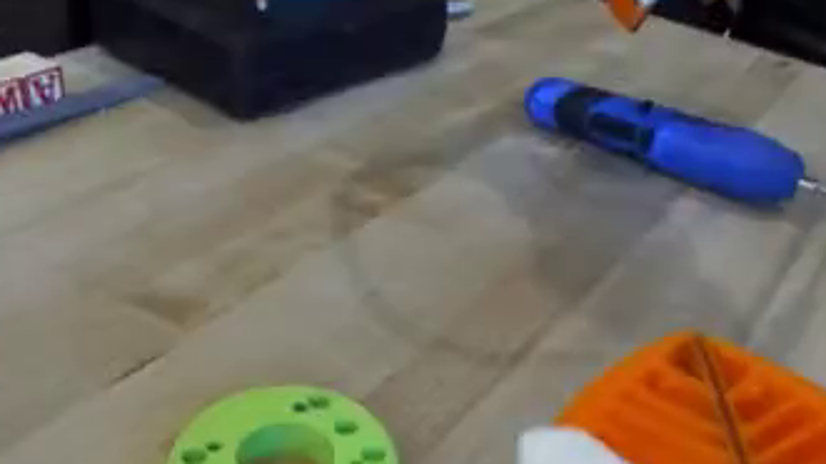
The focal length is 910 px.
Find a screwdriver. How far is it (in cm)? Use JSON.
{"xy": [724, 158], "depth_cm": 61.3}
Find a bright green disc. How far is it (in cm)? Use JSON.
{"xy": [280, 460], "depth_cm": 37.5}
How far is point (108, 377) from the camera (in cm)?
40.8
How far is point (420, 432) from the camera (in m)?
0.41
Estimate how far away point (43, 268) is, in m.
0.47
